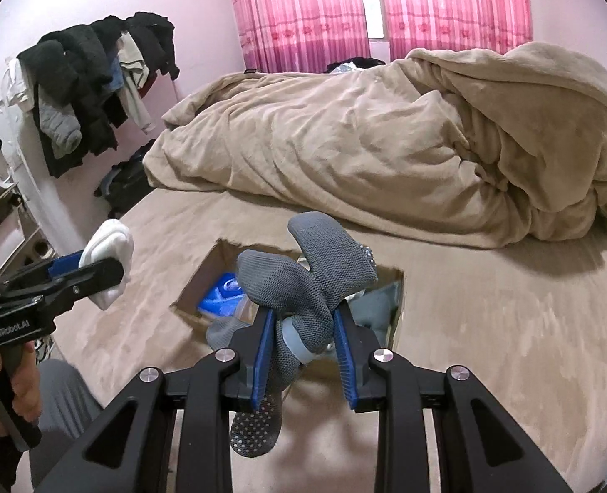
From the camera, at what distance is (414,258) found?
0.371m

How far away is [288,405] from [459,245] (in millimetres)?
355

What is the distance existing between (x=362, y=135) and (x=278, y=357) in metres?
0.368

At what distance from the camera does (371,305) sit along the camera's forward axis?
0.271 metres

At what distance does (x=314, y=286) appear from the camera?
11.3cm

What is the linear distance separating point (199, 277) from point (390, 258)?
10.90 inches

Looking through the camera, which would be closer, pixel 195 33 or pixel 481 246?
pixel 481 246

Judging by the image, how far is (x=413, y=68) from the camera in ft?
1.348

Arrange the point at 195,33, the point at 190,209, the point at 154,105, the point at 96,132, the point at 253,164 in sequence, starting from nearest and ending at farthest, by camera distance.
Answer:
the point at 253,164, the point at 190,209, the point at 96,132, the point at 154,105, the point at 195,33

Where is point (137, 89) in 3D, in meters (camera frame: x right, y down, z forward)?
(-1.007, -0.941, 1.084)

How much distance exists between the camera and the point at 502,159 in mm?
293

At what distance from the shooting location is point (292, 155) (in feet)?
1.457

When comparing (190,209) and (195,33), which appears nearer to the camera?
(190,209)

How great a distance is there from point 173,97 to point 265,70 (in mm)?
1246

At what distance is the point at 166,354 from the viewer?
0.293 m

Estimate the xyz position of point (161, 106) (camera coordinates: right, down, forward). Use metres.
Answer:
(-1.036, -1.011, 1.454)

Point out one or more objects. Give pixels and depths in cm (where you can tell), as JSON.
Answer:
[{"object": "rack", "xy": [90, 92]}, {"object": "grey sock", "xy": [307, 283], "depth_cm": 11.3}, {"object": "cardboard box", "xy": [398, 317], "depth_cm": 23.2}, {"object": "blue packet", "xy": [219, 296], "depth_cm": 32.7}]

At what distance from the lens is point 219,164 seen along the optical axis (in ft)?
1.725
